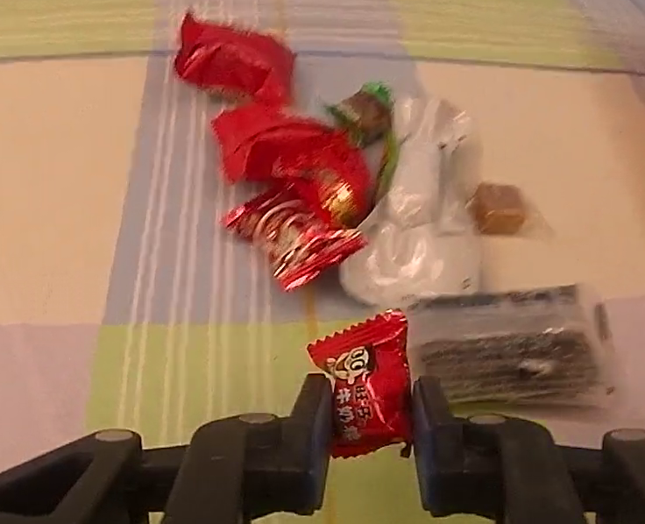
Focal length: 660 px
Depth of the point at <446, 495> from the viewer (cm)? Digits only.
9.4

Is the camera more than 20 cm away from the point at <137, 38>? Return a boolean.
true

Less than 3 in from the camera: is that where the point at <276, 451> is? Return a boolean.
false

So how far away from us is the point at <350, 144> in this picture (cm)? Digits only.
28.9

